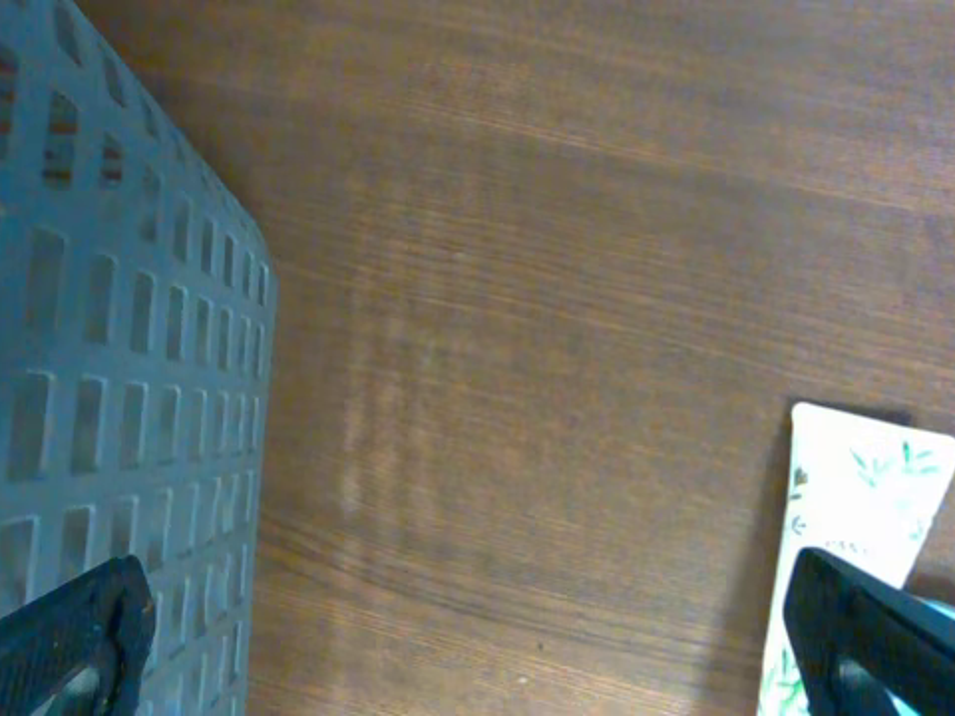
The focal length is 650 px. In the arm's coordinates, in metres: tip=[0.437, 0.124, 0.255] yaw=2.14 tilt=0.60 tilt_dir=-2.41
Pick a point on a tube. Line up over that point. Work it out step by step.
Tube: at (854, 522)
Spot straight below the gripper: (524, 486)
Gap right in the image ≈ 0.170 m
Gap up in the image ≈ -0.015 m
Image right, in the arm's axes = (cos(yaw), sin(yaw)) = (cos(2.14), sin(2.14)) = (-0.539, 0.842)
Image up, in the arm's axes = (-sin(yaw), cos(yaw)) = (-0.842, -0.539)
Move = gap right * image right + gap up * image up = 0.170 * (-0.539, 0.842) + (-0.015) * (-0.842, -0.539) = (-0.079, 0.151) m
Target = tip + move = (0.437, 0.124) + (-0.079, 0.151) = (0.358, 0.275) m
Distance to move = sqrt((-0.079)^2 + 0.151^2) = 0.170 m
Already lined up (within 0.02 m)? 0.170 >= 0.02, so no
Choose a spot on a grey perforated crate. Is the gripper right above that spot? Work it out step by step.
Grey perforated crate: at (34, 341)
Spot straight below the gripper: (524, 486)
Gap right in the image ≈ -0.113 m
Gap up in the image ≈ 0.045 m
Image right, in the arm's axes = (cos(yaw), sin(yaw)) = (cos(2.14), sin(2.14)) = (-0.539, 0.842)
Image up, in the arm's axes = (-sin(yaw), cos(yaw)) = (-0.842, -0.539)
Move = gap right * image right + gap up * image up = -0.113 * (-0.539, 0.842) + 0.045 * (-0.842, -0.539) = (0.023, -0.119) m
Target = tip + move = (0.437, 0.124) + (0.023, -0.119) = (0.460, 0.005) m
Distance to move = sqrt(0.023^2 + (-0.119)^2) = 0.121 m
Lined up (within 0.02 m)? 0.121 >= 0.02, so no
